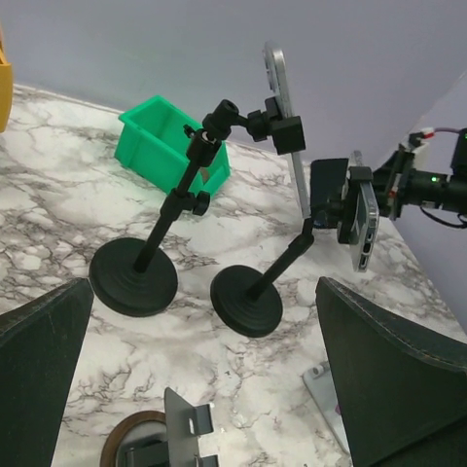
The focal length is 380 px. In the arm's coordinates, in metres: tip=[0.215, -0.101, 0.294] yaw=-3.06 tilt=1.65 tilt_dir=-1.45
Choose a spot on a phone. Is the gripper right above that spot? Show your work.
Phone: pixel (272, 53)
Spot straight below the gripper: below the image
Error right in the image ~ 0.031 m
Error up in the image ~ 0.197 m
Image right, in the arm's axes = (cos(yaw), sin(yaw)) = (cos(-3.06), sin(-3.06)) = (-0.997, -0.082)
Image up, in the arm's axes = (-sin(yaw), cos(yaw)) = (0.082, -0.997)
Move = error right * image right + error up * image up = 0.031 * (-0.997, -0.082) + 0.197 * (0.082, -0.997) = (-0.015, -0.199) m
Target = tip + move = (0.215, -0.101) + (-0.015, -0.199) = (0.200, -0.300) m
Distance to move = sqrt((-0.015)**2 + (-0.199)**2) = 0.200 m
Lined up (within 0.02 m)? 0.200 >= 0.02, so no
